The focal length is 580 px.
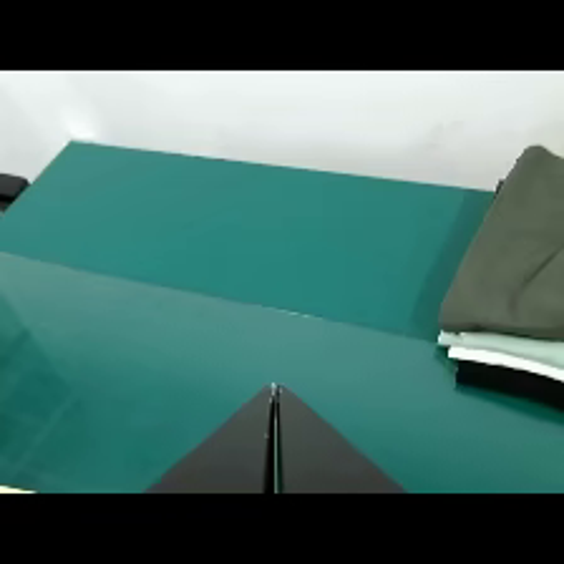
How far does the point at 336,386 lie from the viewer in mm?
673

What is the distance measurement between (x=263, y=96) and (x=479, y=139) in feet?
1.09

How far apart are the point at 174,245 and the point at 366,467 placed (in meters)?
0.80

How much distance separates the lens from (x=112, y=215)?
3.167 ft

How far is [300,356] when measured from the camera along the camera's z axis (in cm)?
70.8

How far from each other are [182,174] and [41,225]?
25.5cm

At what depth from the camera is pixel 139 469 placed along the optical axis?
2.105 ft

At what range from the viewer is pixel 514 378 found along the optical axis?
0.63m

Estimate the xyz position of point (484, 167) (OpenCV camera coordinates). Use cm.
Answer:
(36.6, -22.3, 88.4)

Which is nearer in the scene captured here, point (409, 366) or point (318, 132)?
point (409, 366)

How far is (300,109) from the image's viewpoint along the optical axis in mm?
905

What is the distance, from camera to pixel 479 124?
837mm

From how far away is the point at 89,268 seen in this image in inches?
34.87

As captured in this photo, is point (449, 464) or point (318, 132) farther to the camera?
point (318, 132)

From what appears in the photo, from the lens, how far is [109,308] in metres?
0.82

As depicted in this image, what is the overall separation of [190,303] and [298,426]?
2.199 ft

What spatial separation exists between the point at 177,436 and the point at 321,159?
54.1cm

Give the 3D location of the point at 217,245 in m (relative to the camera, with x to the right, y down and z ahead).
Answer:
(-0.041, -0.103, 0.872)

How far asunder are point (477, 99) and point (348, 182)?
0.21m

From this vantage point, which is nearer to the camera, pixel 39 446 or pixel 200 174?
pixel 39 446

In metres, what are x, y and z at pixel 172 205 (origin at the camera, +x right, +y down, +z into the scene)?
(-0.120, -0.180, 0.958)
